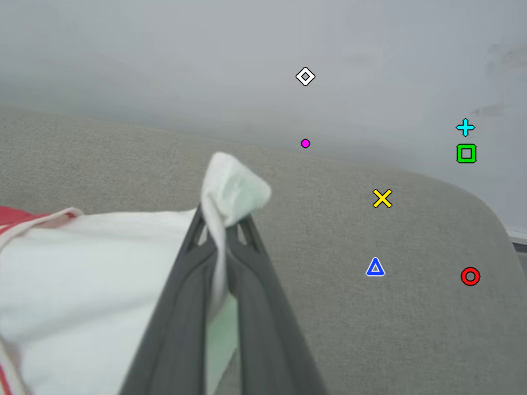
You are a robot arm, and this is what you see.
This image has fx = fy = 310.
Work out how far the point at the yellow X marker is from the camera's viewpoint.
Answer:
38.5 centimetres.
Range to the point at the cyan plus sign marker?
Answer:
51.3 centimetres.
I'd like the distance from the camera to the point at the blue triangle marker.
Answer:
32.9 centimetres.
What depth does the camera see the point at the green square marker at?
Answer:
55.9 centimetres.
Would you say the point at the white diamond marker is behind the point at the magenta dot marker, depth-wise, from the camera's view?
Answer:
No.
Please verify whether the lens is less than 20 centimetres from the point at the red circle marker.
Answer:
No.
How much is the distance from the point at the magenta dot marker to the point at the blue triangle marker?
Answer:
29.7 centimetres.
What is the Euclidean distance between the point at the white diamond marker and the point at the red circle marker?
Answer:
32.2 centimetres.
